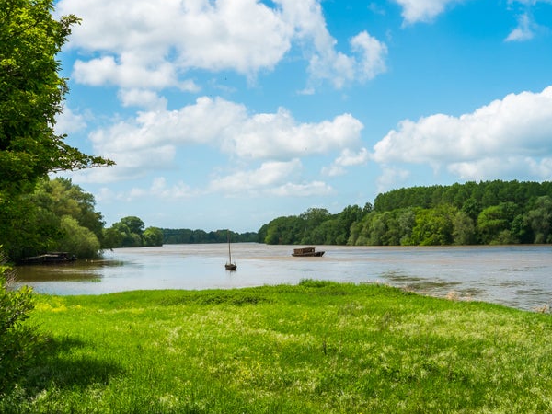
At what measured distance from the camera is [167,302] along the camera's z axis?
31706 mm

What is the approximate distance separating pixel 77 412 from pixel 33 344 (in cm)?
189

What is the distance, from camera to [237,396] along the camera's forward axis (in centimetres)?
1083

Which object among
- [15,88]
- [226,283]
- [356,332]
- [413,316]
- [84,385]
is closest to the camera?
[84,385]

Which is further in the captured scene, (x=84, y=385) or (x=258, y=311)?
(x=258, y=311)

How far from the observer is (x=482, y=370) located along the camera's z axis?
13.4 meters

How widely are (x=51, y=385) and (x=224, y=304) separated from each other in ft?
59.2

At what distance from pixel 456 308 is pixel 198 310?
532 inches

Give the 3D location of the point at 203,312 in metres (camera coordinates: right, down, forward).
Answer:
(-3.57, 5.23, 25.09)

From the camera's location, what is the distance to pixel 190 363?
13500 millimetres

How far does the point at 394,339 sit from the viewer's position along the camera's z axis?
1729 cm

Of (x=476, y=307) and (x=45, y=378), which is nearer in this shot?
(x=45, y=378)

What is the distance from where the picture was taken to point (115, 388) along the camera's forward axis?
10.9 metres

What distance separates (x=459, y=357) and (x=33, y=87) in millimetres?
15826

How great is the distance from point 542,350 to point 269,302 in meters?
16.9

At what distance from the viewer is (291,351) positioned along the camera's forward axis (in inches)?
602

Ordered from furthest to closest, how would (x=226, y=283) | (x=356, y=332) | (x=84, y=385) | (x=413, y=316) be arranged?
(x=226, y=283) > (x=413, y=316) > (x=356, y=332) > (x=84, y=385)

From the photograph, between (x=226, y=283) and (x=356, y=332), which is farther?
(x=226, y=283)

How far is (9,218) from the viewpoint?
15.8 meters

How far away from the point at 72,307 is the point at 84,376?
18.4 metres

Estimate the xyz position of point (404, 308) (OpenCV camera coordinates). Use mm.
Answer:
(6536, 5171, 25198)

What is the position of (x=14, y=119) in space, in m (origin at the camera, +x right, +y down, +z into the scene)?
(-7.66, -2.58, 15.08)

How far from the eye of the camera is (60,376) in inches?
459
